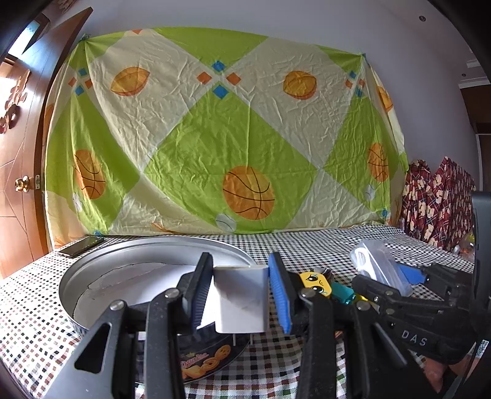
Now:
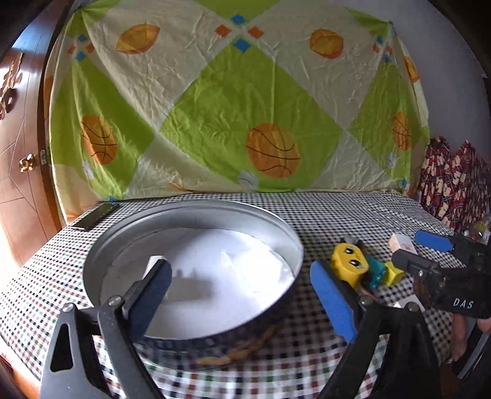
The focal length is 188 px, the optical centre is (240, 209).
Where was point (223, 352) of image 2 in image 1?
hidden
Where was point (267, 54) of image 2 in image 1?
[243, 99]
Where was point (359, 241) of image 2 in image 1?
[328, 270]
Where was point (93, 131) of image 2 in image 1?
[84, 165]
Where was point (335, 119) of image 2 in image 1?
[309, 159]
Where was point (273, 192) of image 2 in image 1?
[250, 234]
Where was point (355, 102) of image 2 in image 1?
[328, 140]
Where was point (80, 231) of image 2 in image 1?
[65, 257]
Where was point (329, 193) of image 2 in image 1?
[306, 231]
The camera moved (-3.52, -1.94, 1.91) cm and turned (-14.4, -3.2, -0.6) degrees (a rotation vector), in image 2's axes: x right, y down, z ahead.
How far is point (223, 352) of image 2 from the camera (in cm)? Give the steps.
Match in image 1: hidden, so can't triangulate
Estimated depth ≈ 11.0 cm
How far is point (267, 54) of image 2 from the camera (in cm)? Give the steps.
Match in image 1: (243, 99)
Lens distortion: too large to triangulate
Estimated depth ≈ 36.9 cm
